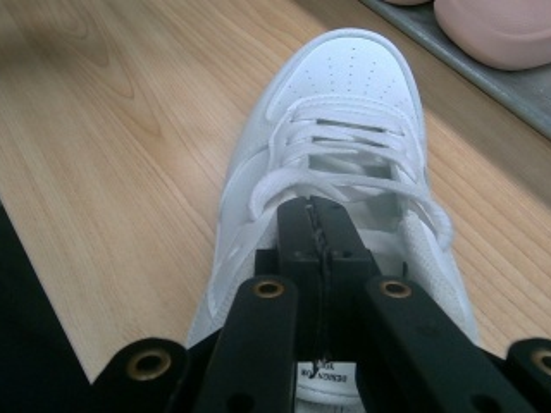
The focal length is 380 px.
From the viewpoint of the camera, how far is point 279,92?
0.19 m

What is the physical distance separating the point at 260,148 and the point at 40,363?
0.19m

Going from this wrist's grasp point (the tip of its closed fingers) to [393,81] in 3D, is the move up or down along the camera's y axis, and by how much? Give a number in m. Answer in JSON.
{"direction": "up", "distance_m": 0.070}

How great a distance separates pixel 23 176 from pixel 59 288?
80 millimetres

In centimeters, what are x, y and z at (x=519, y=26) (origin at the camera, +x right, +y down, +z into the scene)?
(16.4, -12.2, 25.0)

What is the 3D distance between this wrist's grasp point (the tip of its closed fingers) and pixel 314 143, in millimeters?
52

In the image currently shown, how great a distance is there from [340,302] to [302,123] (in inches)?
4.15

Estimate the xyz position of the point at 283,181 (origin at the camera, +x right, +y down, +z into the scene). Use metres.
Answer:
(0.003, -0.009, 0.129)

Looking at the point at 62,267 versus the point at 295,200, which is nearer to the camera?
the point at 295,200

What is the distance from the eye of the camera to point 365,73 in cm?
19.2

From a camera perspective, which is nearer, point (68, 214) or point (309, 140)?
point (309, 140)

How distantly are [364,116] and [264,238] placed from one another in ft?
0.28

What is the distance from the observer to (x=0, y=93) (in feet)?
0.85

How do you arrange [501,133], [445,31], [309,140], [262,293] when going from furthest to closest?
[445,31] → [501,133] → [309,140] → [262,293]

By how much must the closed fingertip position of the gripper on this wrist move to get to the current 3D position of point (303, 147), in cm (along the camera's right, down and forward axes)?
(0.2, -3.0, 3.7)

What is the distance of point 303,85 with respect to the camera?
19.1 centimetres

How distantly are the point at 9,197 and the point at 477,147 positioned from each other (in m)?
0.29

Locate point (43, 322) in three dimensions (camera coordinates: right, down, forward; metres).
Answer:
(-0.151, 0.076, 0.242)

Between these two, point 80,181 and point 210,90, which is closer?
point 80,181

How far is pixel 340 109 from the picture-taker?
170 mm

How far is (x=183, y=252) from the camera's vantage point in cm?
20.8

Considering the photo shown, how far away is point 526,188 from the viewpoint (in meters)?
0.23

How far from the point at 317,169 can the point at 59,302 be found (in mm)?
153

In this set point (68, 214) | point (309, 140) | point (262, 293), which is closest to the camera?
point (262, 293)

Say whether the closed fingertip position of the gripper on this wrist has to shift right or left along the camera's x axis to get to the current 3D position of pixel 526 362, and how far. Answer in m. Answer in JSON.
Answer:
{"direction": "right", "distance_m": 0.029}

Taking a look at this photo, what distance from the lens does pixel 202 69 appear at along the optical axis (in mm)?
271

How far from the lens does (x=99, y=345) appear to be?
0.19m
